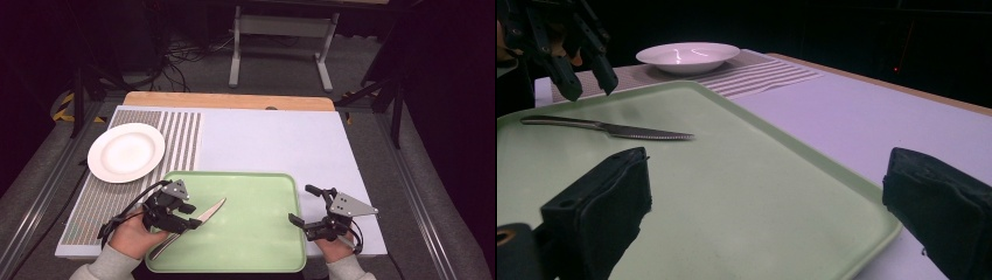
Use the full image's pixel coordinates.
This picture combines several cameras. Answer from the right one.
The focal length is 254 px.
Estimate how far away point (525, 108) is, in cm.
35.8
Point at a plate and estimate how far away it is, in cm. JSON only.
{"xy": [687, 55], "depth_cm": 58.2}
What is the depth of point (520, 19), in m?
0.241
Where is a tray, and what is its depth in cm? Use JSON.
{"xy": [742, 205], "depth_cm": 19.6}
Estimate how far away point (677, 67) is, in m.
0.459
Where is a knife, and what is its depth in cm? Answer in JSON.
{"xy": [634, 134], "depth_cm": 28.1}
